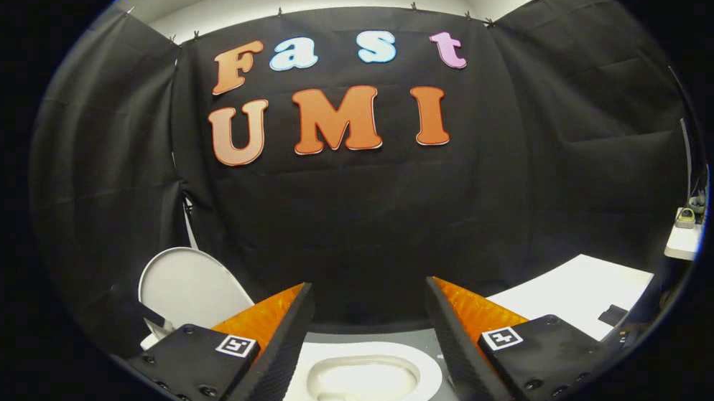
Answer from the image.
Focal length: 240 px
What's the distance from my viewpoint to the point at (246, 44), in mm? 929 mm
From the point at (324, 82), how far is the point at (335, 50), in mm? 236 mm
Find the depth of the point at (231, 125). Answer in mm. 1008 mm
